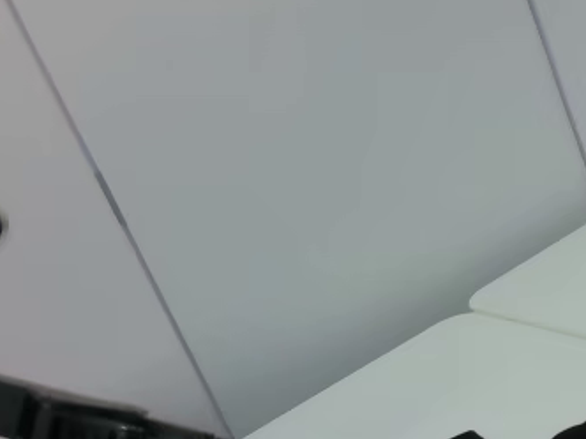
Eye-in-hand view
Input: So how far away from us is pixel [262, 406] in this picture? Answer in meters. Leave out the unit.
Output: 0.890
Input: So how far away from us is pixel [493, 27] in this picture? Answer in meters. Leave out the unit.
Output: 0.911
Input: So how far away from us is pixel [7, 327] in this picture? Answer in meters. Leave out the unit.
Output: 0.823
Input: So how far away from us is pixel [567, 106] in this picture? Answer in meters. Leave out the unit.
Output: 0.943
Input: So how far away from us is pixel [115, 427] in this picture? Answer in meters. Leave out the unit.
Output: 0.560
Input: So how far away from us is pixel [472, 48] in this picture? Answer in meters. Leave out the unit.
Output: 0.907
